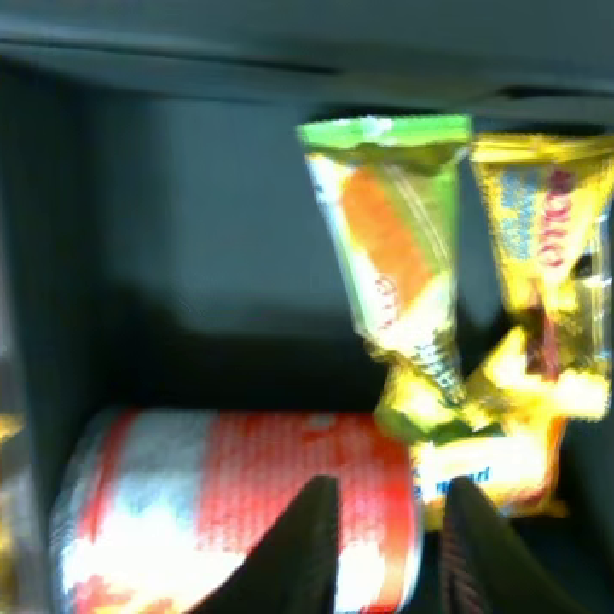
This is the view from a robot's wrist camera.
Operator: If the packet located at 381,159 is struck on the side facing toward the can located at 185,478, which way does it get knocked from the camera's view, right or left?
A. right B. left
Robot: A
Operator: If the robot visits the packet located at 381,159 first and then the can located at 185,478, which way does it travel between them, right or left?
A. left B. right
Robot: A
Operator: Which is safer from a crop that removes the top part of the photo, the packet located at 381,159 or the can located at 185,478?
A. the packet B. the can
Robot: B
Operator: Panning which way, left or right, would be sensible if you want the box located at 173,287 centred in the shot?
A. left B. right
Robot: A
